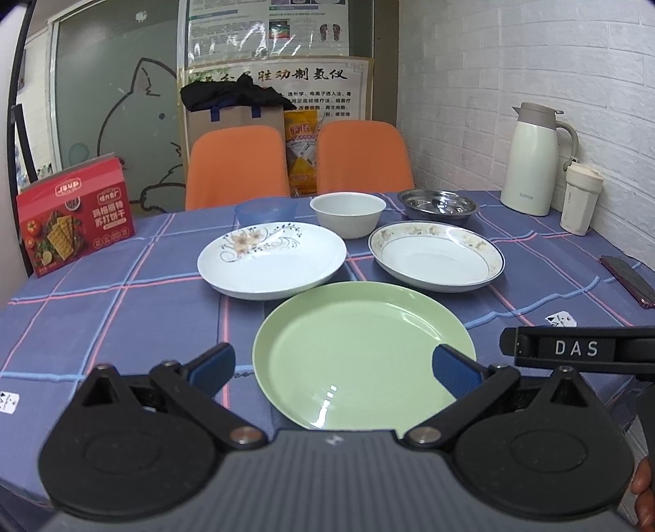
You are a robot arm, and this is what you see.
In this photo, does the spot at pixel (490, 87) lie less than 50 in from the point the shot was taken from?
Yes
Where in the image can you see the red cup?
I can't find the red cup in this picture.
Give a pixel on the green plate, and its distance along the optical axis in inches.
(360, 352), 10 in
